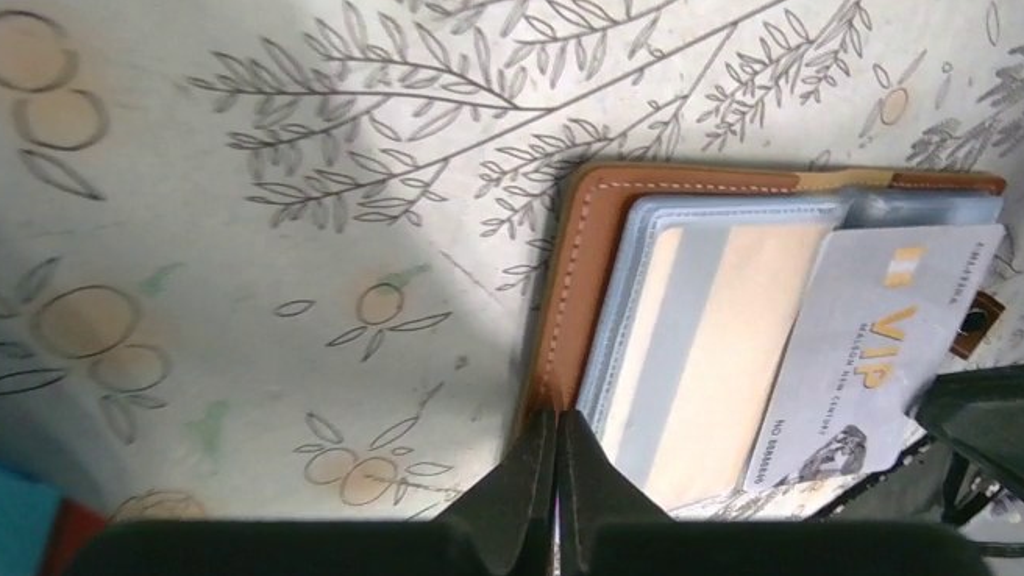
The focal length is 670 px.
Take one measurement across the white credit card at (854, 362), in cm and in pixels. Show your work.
Actual size ≈ 8.1 cm
Edges: (800, 480), (918, 227)
Apparent size = √((918 − 800)² + (480 − 227)²) = 279 px
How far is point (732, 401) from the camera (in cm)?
17.2
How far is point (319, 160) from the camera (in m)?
0.101
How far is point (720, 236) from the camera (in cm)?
13.8
